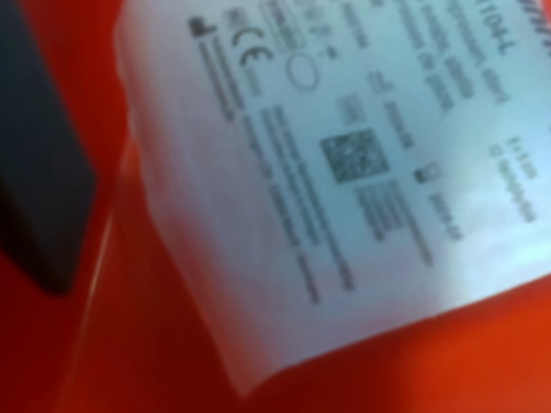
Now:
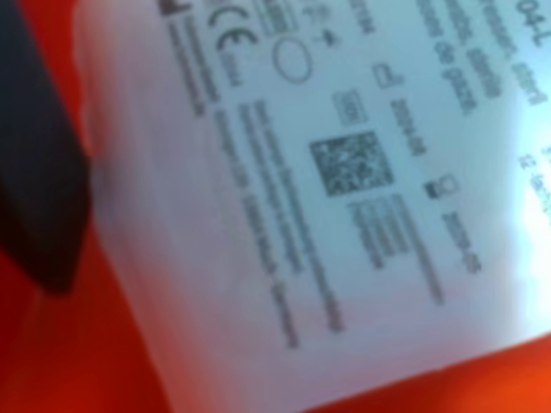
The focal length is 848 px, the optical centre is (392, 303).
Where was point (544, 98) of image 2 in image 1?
[508, 98]
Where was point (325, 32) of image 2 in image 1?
[328, 48]
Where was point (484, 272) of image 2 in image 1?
[464, 240]
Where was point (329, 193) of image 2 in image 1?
[338, 180]
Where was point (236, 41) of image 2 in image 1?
[255, 57]
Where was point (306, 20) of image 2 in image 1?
[312, 37]
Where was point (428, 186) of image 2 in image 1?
[417, 173]
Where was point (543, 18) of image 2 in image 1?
[506, 31]
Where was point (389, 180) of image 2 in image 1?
[386, 169]
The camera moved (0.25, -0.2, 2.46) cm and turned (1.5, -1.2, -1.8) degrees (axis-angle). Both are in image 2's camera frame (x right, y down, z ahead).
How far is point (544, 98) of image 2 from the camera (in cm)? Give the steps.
Match in image 1: (508, 98)
Lens distortion: small
Without the rotation = (508, 98) rotated by (-1.5, 1.2, 1.8) degrees = (531, 125)
Disparity in y = 125 − 98 = 27 px
Pixels from centre = 125 − 303 = -178 px
Depth = (focal length × move down − pixels from centre × move ahead) ÷ disparity = (848 × (-0.2) − (-178) × 2.46) ÷ 27 = (-169.6 − (-437.88)) ÷ 27 = 268.28 ÷ 27 = 9.9 cm
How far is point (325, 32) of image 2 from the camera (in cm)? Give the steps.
Match in image 1: (328, 48)
Lens distortion: small
Without the rotation = (328, 48) rotated by (-1.5, 1.2, 1.8) degrees = (354, 71)
Disparity in y = 71 − 32 = 39 px
Pixels from centre = 71 − 303 = -232 px
Depth = (focal length × move down − pixels from centre × move ahead) ÷ disparity = (848 × (-0.2) − (-232) × 2.46) ÷ 39 = (-169.6 − (-570.72)) ÷ 39 = 401.12 ÷ 39 = 10.3 cm
